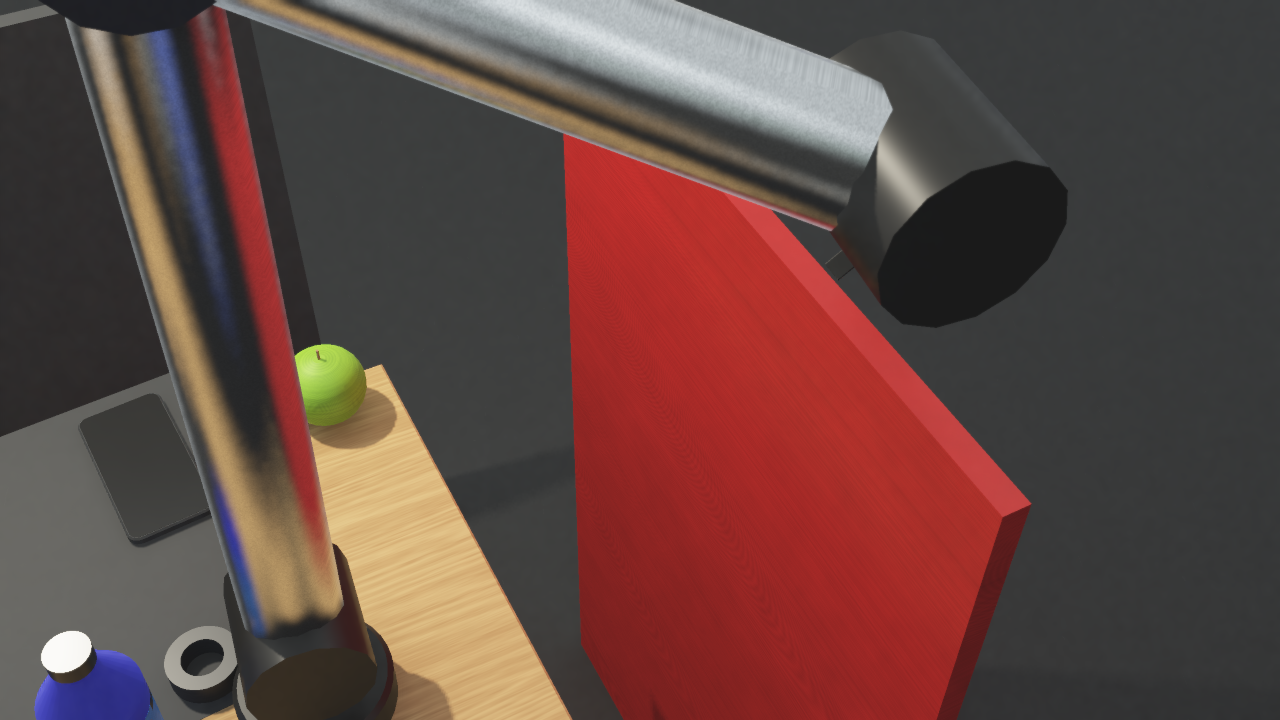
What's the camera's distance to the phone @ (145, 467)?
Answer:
119.3 cm
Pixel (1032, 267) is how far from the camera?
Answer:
60.7 cm
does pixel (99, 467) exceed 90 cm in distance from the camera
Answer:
Yes
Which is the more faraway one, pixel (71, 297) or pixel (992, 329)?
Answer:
Pixel (992, 329)
